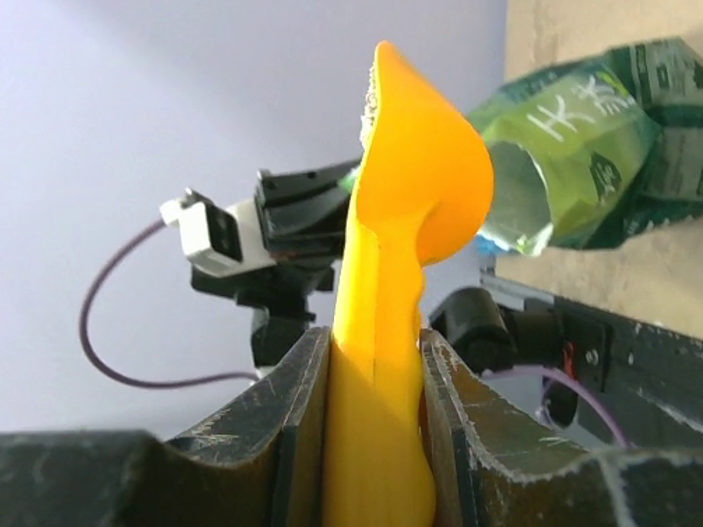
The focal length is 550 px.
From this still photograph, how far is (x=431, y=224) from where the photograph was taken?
17.0 cm

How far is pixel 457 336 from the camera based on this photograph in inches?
22.08

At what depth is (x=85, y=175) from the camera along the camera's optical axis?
84.1 cm

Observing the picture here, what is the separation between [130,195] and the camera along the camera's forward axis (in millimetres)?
850

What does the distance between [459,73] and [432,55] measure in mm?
51

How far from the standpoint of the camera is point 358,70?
863 millimetres

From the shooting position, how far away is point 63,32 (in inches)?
32.15

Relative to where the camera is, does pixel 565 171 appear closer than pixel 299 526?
No

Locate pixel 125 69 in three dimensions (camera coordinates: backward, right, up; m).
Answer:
(-0.830, -0.332, 0.286)

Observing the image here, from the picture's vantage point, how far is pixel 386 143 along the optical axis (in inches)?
6.60

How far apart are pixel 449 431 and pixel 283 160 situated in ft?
2.661

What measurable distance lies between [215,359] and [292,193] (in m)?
0.540

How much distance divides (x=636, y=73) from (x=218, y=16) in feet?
2.204

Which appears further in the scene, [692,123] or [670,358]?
[670,358]

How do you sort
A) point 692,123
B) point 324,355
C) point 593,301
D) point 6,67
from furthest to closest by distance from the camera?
point 6,67 → point 593,301 → point 692,123 → point 324,355

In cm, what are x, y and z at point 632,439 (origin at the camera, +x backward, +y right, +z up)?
(-47.7, 25.4, -15.9)

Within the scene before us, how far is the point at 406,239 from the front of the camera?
154 mm

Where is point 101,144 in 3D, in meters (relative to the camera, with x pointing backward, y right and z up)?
(-0.838, -0.371, 0.176)

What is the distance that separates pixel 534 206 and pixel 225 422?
0.275 metres

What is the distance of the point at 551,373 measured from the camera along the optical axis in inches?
23.67

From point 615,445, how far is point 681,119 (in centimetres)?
31.8

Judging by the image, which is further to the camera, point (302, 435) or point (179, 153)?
point (179, 153)

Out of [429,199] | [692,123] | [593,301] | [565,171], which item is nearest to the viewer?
[429,199]
